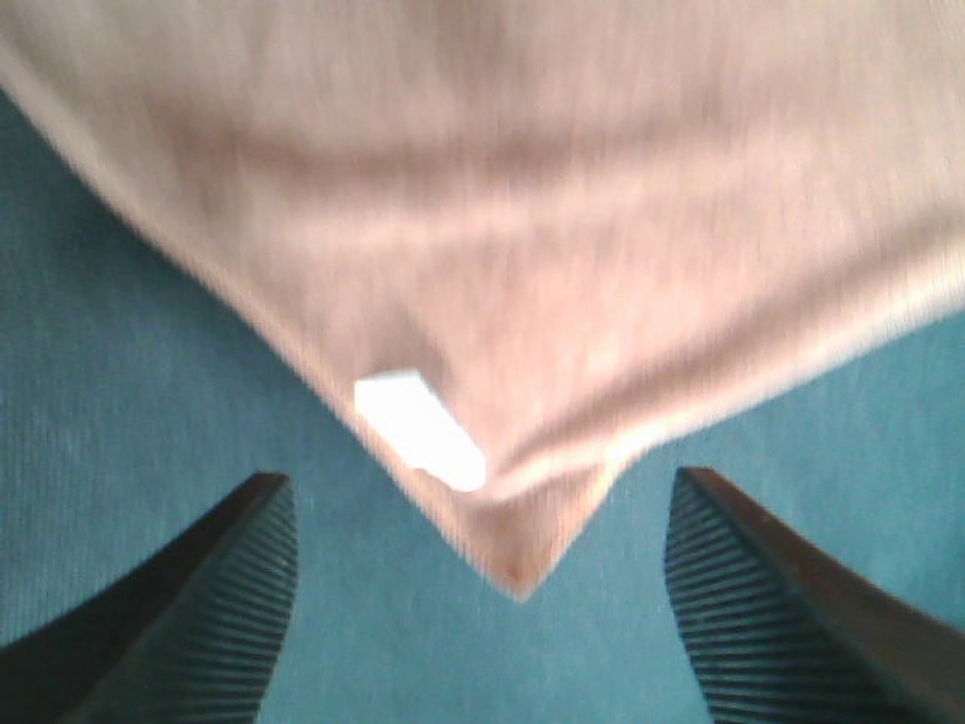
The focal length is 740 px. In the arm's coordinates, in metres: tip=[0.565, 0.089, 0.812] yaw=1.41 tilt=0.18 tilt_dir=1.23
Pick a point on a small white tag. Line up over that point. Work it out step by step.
Small white tag: pixel (397, 403)
Spot straight below the gripper: (420, 329)
Error right in the image ≈ -0.007 m
Error up in the image ≈ -0.021 m
Image right, in the arm's axes = (cos(yaw), sin(yaw)) = (cos(1.41), sin(1.41)) = (0.160, 0.987)
Image up, in the arm's axes = (-sin(yaw), cos(yaw)) = (-0.987, 0.160)
Move = error right × image right + error up × image up = -0.007 × (0.160, 0.987) + (-0.021) × (-0.987, 0.160) = (0.020, -0.010) m
Target = tip + move = (0.565, 0.089) + (0.020, -0.010) = (0.585, 0.079) m
Length of the move = √(0.020² + (-0.010)²) = 0.022 m
Lined up before moving (within 0.02 m)? 0.022 ≥ 0.02, so no
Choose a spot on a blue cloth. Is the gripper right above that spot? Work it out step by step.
Blue cloth: pixel (145, 400)
Spot straight below the gripper: (420, 329)
Error right in the image ≈ -0.069 m
Error up in the image ≈ -0.015 m
Image right, in the arm's axes = (cos(yaw), sin(yaw)) = (cos(1.41), sin(1.41)) = (0.160, 0.987)
Image up, in the arm's axes = (-sin(yaw), cos(yaw)) = (-0.987, 0.160)
Move = error right × image right + error up × image up = -0.069 × (0.160, 0.987) + (-0.015) × (-0.987, 0.160) = (0.004, -0.071) m
Target = tip + move = (0.565, 0.089) + (0.004, -0.071) = (0.569, 0.018) m
Length of the move = √(0.004² + (-0.071)²) = 0.071 m
Lined up (within 0.02 m)? 0.071 ≥ 0.02, so no
